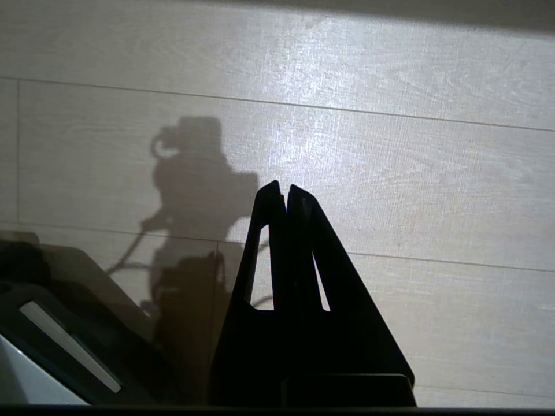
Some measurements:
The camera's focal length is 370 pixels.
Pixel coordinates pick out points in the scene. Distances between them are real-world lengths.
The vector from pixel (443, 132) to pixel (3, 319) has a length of 20.7 in.
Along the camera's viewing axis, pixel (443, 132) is 20.0 in out.
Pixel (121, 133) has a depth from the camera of 19.2 in.
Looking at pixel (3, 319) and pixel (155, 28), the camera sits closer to pixel (3, 319).
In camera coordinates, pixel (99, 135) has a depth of 19.1 in.
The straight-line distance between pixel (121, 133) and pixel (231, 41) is 7.4 in.
